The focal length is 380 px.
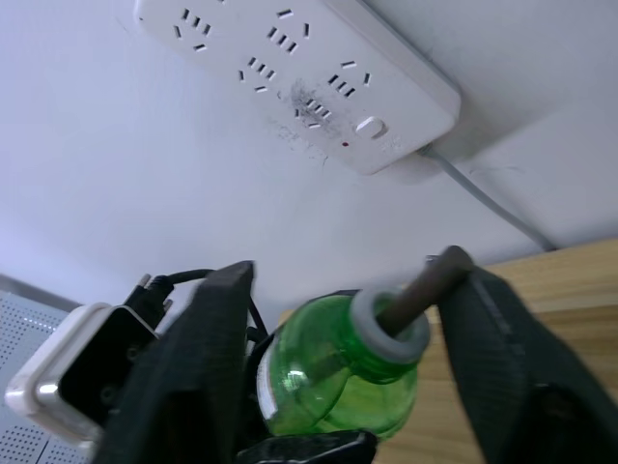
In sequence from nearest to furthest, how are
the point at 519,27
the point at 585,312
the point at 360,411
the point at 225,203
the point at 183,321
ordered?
the point at 183,321, the point at 360,411, the point at 519,27, the point at 585,312, the point at 225,203

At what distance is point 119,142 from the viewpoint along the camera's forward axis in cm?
36.9

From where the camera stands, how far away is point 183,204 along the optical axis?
44.5 cm

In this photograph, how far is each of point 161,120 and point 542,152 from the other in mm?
295

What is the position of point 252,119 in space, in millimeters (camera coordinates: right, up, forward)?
(-42, 86, 293)

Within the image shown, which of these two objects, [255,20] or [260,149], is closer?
[255,20]

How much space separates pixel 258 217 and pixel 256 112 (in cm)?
16.4

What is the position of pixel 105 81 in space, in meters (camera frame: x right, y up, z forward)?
(-0.161, 0.120, 0.300)

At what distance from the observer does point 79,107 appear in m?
0.337

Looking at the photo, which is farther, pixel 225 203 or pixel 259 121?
pixel 225 203

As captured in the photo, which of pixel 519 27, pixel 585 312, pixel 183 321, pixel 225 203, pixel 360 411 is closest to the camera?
pixel 183 321

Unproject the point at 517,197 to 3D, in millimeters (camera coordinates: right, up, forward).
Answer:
(167, 26, 296)

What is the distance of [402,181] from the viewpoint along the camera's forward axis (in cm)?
31.1

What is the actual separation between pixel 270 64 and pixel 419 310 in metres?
0.171

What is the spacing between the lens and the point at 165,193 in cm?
43.4

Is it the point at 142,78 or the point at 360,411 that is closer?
the point at 360,411

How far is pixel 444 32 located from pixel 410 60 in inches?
1.06

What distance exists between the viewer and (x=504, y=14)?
183mm

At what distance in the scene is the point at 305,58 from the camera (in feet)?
0.652

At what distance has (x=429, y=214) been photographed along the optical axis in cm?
34.1

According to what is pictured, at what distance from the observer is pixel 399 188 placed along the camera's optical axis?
319 mm

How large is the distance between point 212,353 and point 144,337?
0.370 ft

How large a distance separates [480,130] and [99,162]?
1.234 ft
